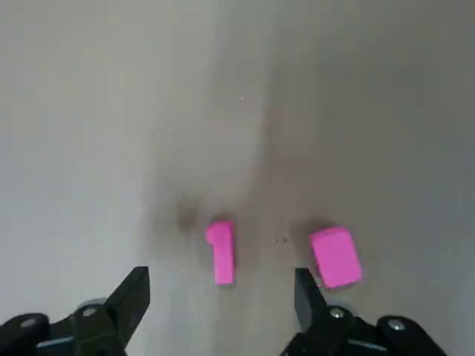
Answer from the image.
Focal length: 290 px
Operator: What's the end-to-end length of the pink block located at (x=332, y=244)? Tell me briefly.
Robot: About 3.5 cm, I think.
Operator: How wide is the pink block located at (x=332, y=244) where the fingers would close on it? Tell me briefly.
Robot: Around 2.4 cm, I'd say.
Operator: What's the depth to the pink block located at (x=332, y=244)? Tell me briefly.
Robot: Maybe 17.2 cm.
